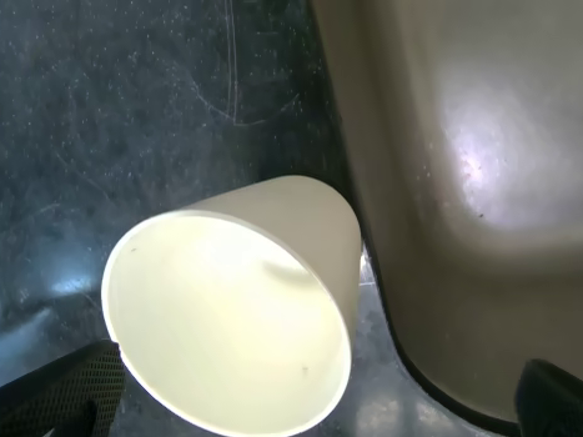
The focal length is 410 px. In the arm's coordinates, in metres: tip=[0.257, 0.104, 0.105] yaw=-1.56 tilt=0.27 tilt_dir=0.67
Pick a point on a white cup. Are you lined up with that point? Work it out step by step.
White cup: pixel (230, 281)
Spot straight below the gripper: (372, 212)
Error right in the picture ≈ -0.053 m
Error up in the picture ≈ -0.018 m
Picture right, in the arm's axes = (cos(yaw), sin(yaw)) = (cos(-1.56), sin(-1.56)) = (0.011, -1.000)
Picture up, in the arm's axes = (-sin(yaw), cos(yaw)) = (1.000, 0.011)
Move = error right × picture right + error up × picture up = -0.053 × (0.011, -1.000) + (-0.018) × (1.000, 0.011) = (-0.019, 0.053) m
New position = tip + move = (0.257, 0.104) + (-0.019, 0.053) = (0.238, 0.157) m
Distance to move = √((-0.019)² + 0.053²) = 0.056 m
Lined up (within 0.02 m)? 0.056 ≥ 0.02, so no
